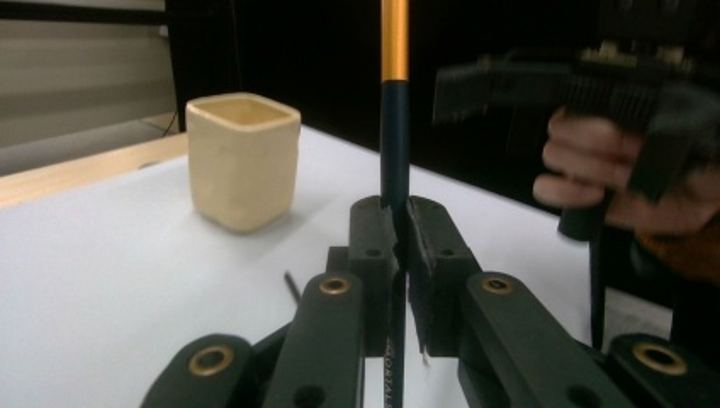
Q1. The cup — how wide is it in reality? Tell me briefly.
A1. Approximately 9.7 centimeters.

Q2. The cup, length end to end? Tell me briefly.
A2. Looks like 14.0 centimeters.

